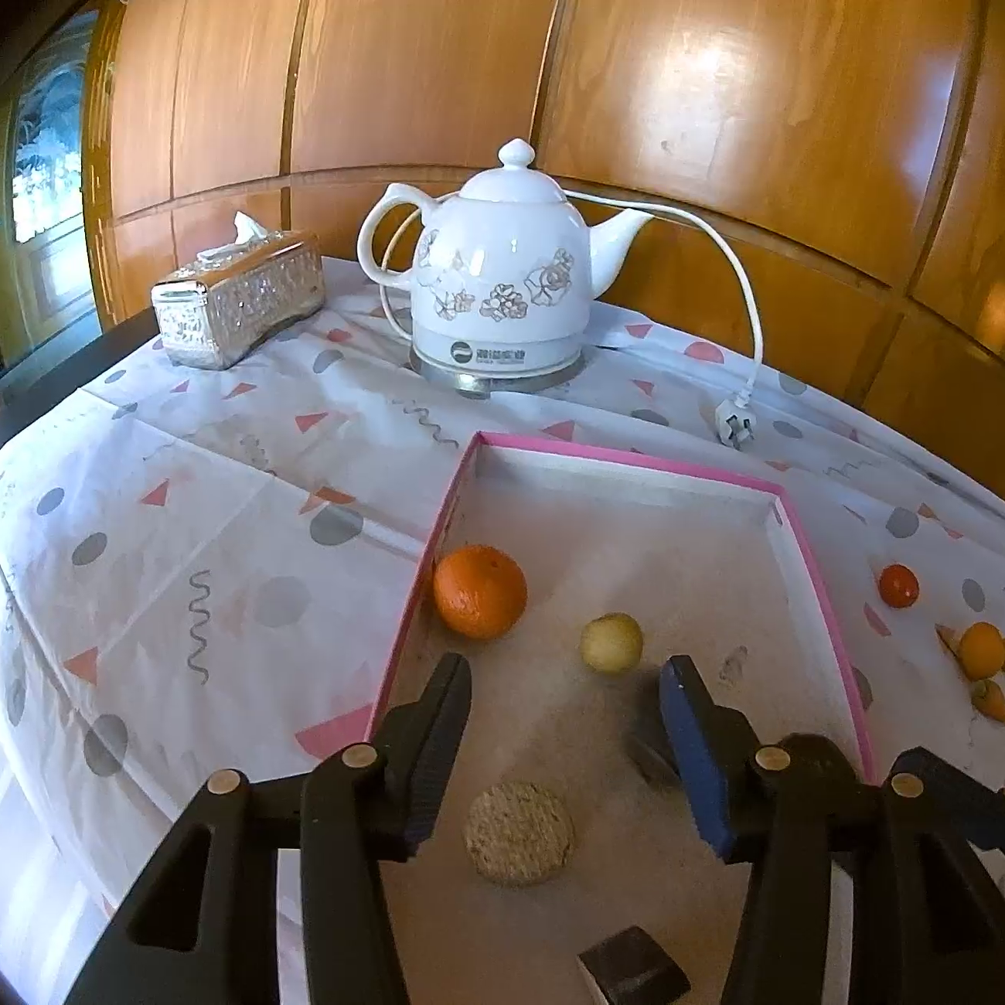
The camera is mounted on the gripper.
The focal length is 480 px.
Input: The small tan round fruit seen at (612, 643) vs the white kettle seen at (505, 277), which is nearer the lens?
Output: The nearer one is the small tan round fruit.
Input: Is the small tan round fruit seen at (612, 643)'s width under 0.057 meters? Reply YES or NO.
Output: YES
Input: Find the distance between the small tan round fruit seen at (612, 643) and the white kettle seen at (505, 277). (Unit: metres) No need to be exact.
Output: Roughly 0.25 meters.
